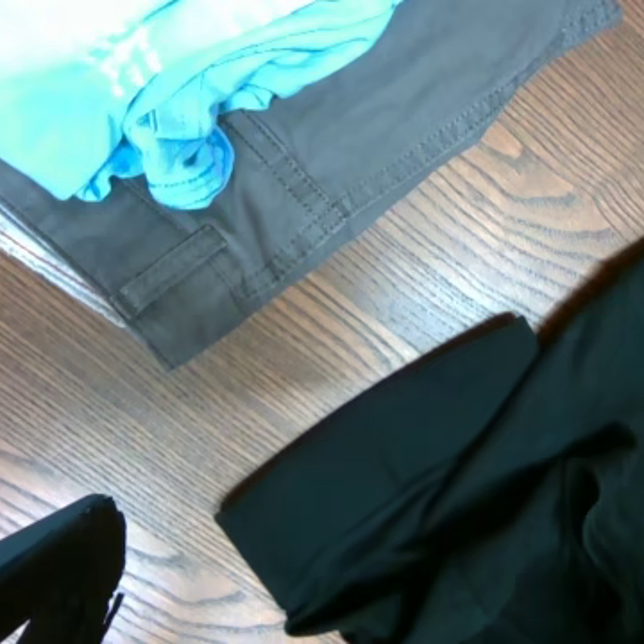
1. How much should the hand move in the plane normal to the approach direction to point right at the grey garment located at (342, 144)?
The gripper should go 2.4 centimetres left and 3.4 centimetres up.
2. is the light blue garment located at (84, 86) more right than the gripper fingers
No.
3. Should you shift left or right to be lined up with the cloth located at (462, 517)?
For the cloth located at (462, 517), it's right.
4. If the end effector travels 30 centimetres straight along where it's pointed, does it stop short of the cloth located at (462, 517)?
No.
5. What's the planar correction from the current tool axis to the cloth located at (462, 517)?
To line the gripper up with the cloth located at (462, 517) in its own frame, it should move 3.2 centimetres right and 16.0 centimetres down.
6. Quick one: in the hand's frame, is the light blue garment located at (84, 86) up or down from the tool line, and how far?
Move the gripper 5.8 centimetres up.
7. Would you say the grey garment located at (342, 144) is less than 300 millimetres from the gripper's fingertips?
Yes.
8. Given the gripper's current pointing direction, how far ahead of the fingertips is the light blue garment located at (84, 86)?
14.5 centimetres along the approach axis.
